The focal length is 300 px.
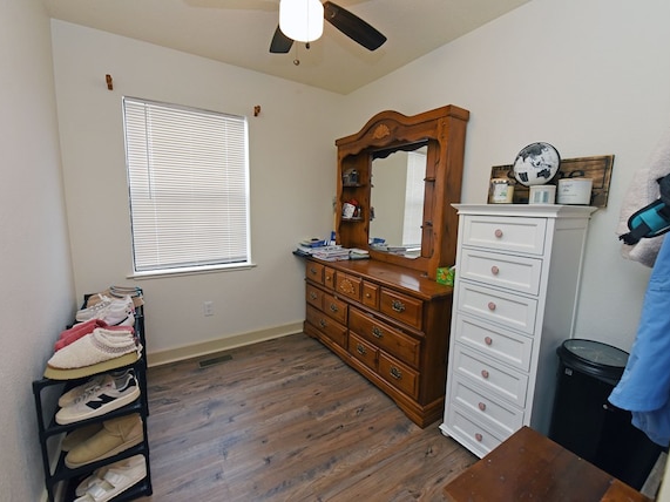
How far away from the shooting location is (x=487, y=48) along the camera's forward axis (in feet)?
6.55

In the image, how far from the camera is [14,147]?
1350 millimetres

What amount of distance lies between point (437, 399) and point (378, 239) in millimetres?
1481

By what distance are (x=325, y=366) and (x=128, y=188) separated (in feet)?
7.20

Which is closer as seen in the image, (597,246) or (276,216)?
(597,246)

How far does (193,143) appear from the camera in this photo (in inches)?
104

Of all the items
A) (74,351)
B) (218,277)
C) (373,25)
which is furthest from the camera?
(218,277)

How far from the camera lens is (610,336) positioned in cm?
152

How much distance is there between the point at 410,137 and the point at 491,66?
669mm

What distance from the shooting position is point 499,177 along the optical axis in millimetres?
1961

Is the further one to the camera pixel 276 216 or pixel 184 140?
pixel 276 216

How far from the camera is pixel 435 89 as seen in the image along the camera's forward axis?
2.37 metres

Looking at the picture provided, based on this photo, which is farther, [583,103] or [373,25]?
[373,25]

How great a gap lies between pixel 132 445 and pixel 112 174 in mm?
1934

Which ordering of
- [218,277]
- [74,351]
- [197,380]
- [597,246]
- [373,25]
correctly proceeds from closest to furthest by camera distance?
[74,351], [597,246], [373,25], [197,380], [218,277]

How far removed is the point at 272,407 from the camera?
211 centimetres

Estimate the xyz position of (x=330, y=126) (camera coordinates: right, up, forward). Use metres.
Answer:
(-0.05, 1.37, 3.29)

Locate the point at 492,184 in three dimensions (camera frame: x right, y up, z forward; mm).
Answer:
(971, 409, 1826)

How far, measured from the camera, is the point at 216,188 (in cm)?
279

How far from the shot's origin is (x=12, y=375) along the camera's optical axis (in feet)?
3.79

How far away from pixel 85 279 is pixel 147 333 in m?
0.64

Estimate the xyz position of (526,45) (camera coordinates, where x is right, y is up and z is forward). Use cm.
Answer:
(117, 125, 180)

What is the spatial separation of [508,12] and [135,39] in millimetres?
2650
